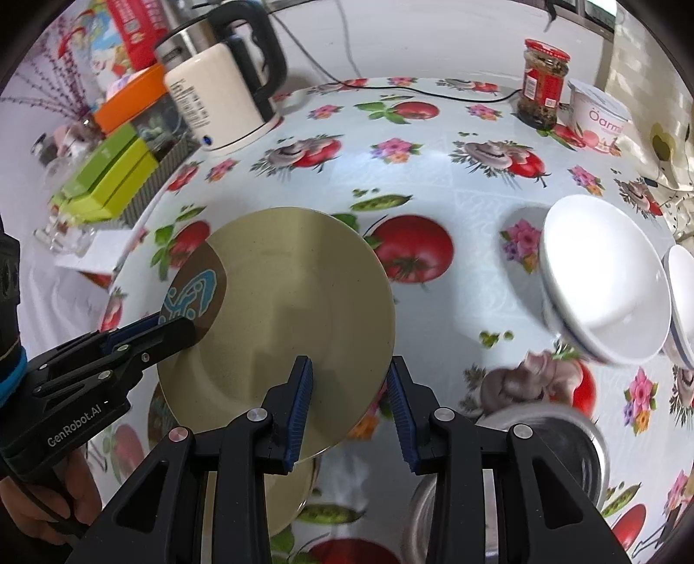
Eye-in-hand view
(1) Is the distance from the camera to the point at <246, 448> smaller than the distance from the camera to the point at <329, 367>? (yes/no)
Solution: Yes
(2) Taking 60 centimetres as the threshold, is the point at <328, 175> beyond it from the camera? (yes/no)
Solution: No
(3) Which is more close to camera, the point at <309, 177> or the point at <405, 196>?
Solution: The point at <405, 196>
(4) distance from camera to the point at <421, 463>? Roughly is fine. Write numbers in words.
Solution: Six centimetres
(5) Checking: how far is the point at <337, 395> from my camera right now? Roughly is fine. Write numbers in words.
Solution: Twelve centimetres
